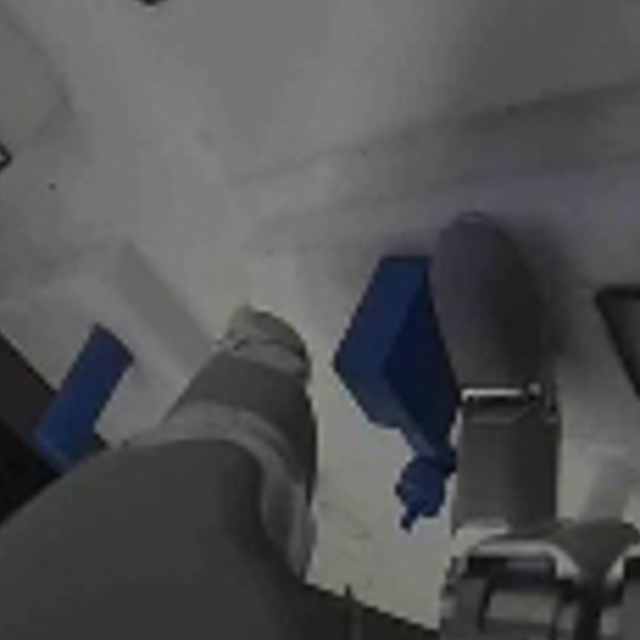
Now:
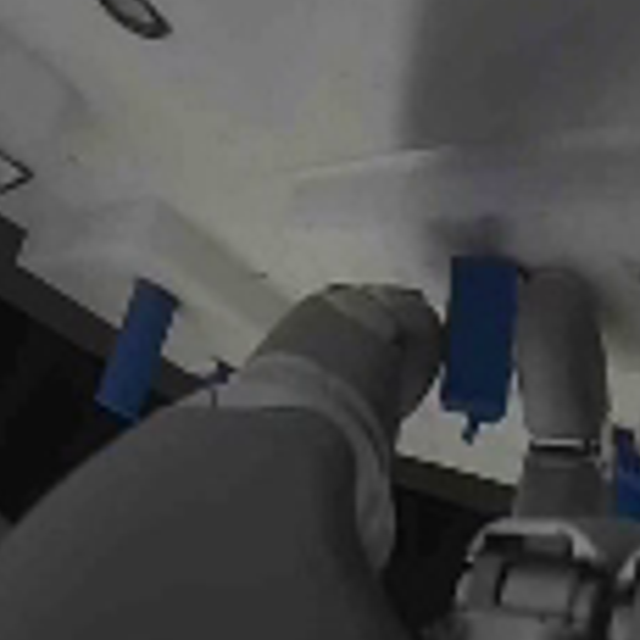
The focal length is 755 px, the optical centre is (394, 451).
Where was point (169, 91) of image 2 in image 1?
[156, 78]
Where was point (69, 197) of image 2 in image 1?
[39, 238]
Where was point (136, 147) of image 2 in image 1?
[112, 170]
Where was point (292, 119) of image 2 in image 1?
[267, 108]
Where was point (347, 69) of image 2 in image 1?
[327, 39]
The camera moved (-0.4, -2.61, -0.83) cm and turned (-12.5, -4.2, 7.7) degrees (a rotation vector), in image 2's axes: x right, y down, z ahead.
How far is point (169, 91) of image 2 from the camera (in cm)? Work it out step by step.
Same point in image 1: (156, 78)
Lens distortion: too large to triangulate
Depth by eye: about 12.9 cm
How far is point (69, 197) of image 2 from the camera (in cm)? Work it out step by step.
Same point in image 1: (39, 238)
Lens distortion: too large to triangulate
Depth by eye: about 24.6 cm
